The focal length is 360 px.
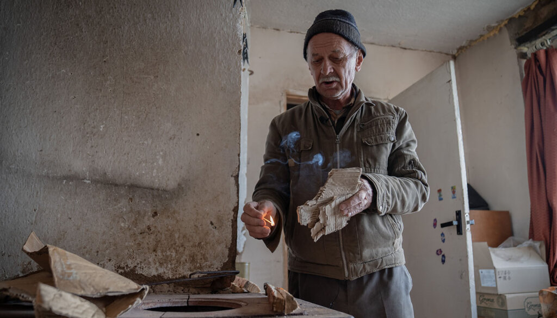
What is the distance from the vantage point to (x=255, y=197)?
1724mm

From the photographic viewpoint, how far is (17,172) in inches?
53.7

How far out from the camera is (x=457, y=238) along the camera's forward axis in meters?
3.11

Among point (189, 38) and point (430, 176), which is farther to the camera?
point (430, 176)

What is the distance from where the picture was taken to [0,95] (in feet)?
4.56

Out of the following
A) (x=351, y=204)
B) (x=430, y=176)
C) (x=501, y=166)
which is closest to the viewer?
(x=351, y=204)

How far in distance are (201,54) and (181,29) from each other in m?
0.14

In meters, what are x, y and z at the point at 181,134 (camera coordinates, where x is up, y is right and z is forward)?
(0.11, -0.42, 1.56)

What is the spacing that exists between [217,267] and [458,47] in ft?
16.2

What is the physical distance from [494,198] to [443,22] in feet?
7.36

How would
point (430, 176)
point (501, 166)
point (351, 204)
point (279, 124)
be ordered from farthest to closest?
point (501, 166)
point (430, 176)
point (279, 124)
point (351, 204)

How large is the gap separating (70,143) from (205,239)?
66cm

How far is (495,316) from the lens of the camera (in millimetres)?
3365

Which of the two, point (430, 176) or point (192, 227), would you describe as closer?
point (192, 227)

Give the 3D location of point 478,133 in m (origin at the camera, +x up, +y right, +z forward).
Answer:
(0.33, 2.62, 4.70)

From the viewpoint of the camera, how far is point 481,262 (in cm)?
355

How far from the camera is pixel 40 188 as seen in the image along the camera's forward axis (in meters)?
1.38

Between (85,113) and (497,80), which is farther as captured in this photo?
(497,80)

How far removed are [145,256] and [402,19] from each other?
4049mm

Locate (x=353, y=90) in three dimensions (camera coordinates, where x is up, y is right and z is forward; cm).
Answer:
(36, 39, 187)

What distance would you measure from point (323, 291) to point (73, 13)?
5.27 feet

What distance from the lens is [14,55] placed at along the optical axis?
1.42m

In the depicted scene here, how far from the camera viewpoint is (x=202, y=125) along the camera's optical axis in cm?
159
